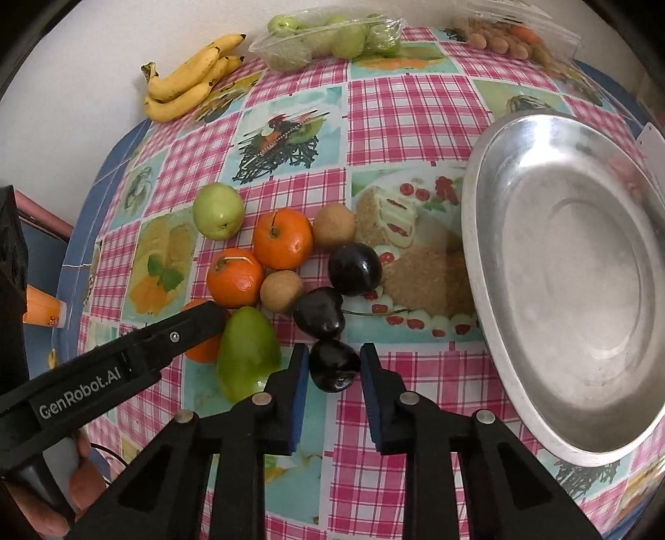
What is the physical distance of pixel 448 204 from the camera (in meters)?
0.14

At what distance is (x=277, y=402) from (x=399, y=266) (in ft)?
0.33

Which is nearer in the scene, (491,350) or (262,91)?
(491,350)

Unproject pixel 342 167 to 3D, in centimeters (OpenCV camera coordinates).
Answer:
(0.8, -8.6, 17.2)

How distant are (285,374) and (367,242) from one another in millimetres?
93

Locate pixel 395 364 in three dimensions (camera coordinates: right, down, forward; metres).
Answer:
(0.034, 0.043, 0.129)

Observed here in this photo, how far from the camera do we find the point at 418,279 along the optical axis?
0.14 m

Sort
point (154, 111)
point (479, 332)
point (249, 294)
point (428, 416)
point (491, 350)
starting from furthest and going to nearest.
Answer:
1. point (154, 111)
2. point (249, 294)
3. point (479, 332)
4. point (491, 350)
5. point (428, 416)

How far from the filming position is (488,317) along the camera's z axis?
9.2 centimetres

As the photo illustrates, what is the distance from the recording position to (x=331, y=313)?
130 mm

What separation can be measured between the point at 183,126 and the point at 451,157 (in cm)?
36.2

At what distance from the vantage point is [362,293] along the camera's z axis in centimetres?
13.5

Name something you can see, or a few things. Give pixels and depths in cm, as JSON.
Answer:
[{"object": "steel bowl", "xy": [477, 232], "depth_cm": 10.3}, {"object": "dark plum", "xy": [334, 366], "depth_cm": 11.5}, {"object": "long green fruit", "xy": [247, 353], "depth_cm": 12.0}, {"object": "green apple-like fruit", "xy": [218, 209], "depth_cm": 15.5}]

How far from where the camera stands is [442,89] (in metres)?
0.17

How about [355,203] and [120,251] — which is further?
[120,251]

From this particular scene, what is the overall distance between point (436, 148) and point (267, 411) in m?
0.19

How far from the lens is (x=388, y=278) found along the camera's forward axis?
143mm

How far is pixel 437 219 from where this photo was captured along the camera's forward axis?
14.3 cm
